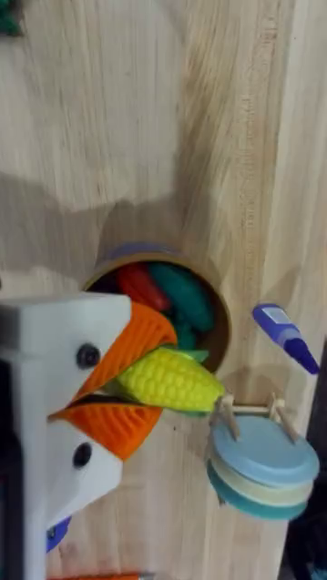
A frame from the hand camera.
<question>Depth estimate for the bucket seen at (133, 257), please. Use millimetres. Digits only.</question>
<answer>261</answer>
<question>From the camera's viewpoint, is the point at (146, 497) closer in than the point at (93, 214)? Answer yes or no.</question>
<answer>No.</answer>
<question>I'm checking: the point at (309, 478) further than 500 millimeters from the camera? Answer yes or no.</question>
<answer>No.</answer>
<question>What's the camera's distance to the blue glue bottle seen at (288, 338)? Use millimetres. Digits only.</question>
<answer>347</answer>
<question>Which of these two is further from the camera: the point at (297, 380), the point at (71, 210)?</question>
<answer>point at (297, 380)</answer>
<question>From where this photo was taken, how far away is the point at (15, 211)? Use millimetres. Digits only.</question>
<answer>322</answer>
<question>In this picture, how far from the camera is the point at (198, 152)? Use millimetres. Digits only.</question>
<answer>332</answer>
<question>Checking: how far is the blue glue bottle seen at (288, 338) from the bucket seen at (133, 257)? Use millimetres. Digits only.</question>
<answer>192</answer>
